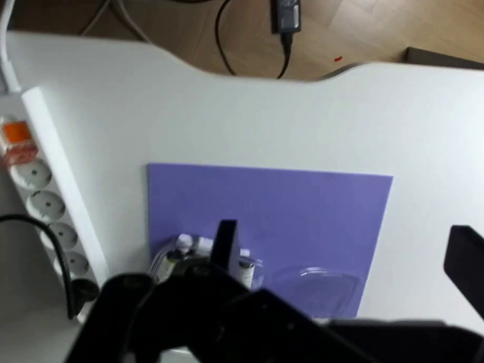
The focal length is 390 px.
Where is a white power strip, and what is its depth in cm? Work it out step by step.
Position in the image: (43, 177)
Edge pixels: (8, 95), (80, 277)
Span in pixels = √((80 − 8)² + (277 − 95)²) = 196 px
Actual span ≈ 22.7 cm
Distance = focal length × actual span / span in pixels = 390 × 22.7 / 196 = 45.2 cm
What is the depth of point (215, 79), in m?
0.442
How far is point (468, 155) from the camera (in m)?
0.534
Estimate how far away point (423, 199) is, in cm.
55.6
